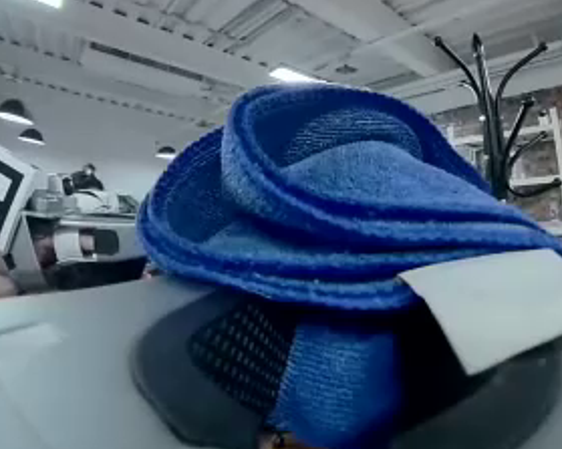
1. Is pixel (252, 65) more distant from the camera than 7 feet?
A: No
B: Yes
B
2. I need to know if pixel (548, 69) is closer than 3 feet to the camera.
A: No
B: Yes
A
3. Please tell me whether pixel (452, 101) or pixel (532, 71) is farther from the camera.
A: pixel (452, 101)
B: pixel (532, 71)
A
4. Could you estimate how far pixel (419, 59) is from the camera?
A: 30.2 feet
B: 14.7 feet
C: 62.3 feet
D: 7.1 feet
D
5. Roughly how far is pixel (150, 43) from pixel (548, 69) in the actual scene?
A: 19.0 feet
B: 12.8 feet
B
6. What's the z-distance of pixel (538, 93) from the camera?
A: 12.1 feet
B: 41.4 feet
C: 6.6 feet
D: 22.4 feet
C
